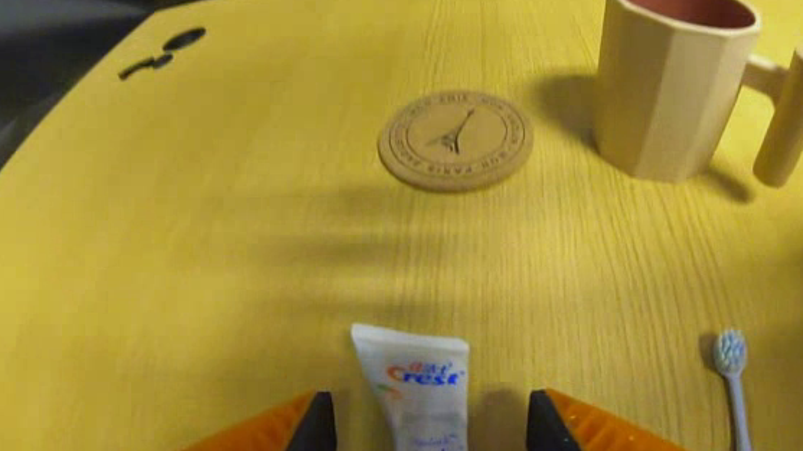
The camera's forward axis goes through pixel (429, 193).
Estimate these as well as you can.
Give me the signed offset of the beige handled cup from the camera along each of the axes x forward, y right, z down, in centimetres.
(17.8, 11.1, -6.7)

Give the 3D coordinates of the white toothpaste tube relative to the camera origin, in centimetres, with the axis convention x forward, y right, z down.
(16.6, 0.2, 7.6)

